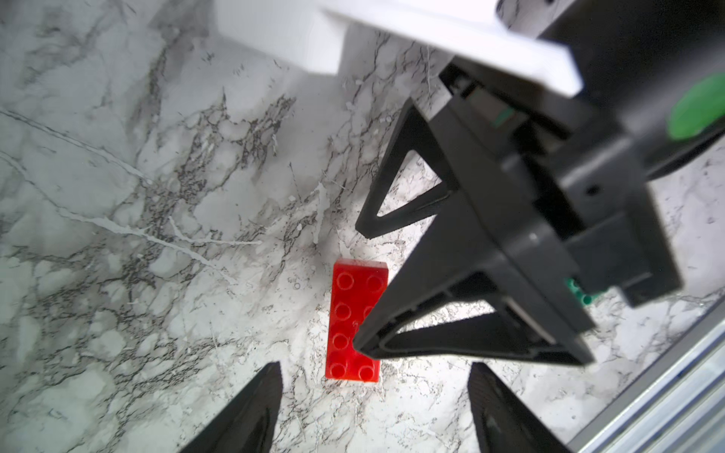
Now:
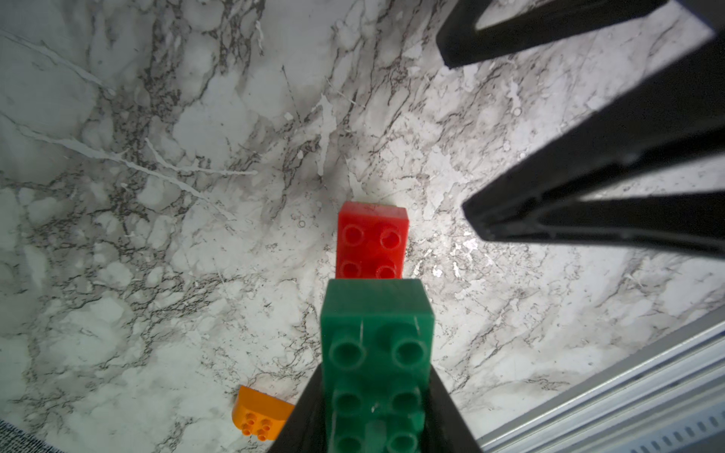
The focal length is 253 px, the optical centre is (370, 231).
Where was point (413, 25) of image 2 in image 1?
[386, 137]
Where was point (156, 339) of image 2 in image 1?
[133, 418]
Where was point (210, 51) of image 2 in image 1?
[235, 153]
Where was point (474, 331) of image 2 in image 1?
[459, 387]
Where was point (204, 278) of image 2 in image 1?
[197, 343]
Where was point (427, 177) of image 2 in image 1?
[403, 242]
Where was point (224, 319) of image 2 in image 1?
[211, 388]
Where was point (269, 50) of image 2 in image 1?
[280, 152]
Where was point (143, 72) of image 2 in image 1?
[179, 167]
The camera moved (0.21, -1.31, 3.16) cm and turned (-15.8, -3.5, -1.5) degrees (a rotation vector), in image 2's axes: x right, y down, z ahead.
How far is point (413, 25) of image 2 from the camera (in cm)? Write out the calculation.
In image 1: (386, 137)
Lens distortion: small, but non-square pixels can throw off triangulation
Depth by eye ≈ 14.3 cm
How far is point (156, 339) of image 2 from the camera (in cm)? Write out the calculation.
In image 1: (133, 418)
Lens distortion: small, but non-square pixels can throw off triangulation
Depth by eye ≈ 23.1 cm
